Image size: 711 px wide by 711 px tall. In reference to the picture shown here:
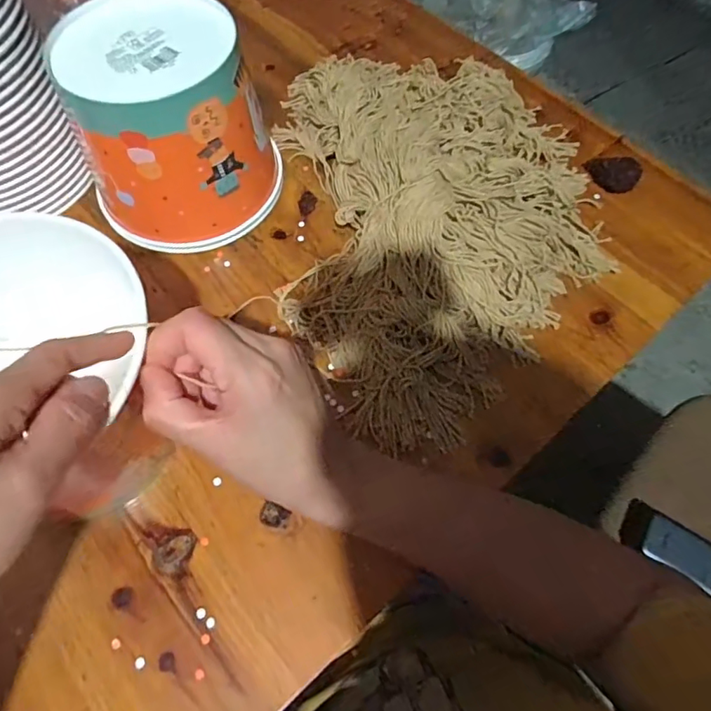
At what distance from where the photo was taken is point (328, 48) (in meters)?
0.54

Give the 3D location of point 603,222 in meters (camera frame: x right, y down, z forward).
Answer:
(0.220, -0.119, 0.452)

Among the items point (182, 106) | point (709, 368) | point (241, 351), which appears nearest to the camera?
point (241, 351)

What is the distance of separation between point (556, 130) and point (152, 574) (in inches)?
20.27

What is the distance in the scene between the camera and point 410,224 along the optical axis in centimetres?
38.9

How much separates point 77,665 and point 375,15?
25.93 inches

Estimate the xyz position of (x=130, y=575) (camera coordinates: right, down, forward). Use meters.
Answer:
(-0.141, 0.136, 0.339)

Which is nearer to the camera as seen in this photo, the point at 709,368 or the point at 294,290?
the point at 294,290

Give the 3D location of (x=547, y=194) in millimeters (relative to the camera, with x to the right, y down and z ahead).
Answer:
(161, -135, 422)

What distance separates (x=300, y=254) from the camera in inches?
17.11

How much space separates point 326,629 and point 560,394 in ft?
0.75

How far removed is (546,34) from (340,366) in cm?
104.4

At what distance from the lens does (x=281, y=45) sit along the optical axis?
0.55 m

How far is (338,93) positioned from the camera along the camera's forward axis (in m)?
0.45

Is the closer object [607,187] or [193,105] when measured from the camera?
[193,105]

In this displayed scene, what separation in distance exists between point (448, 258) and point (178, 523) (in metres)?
0.26

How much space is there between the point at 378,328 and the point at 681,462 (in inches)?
22.52

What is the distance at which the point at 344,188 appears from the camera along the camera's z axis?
0.42 metres

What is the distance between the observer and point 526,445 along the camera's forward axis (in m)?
0.38

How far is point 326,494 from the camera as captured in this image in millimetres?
274

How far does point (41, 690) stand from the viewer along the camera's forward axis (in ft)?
1.04

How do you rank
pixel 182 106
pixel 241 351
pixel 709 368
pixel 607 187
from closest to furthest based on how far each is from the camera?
pixel 241 351 < pixel 182 106 < pixel 607 187 < pixel 709 368

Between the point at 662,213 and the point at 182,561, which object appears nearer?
the point at 182,561
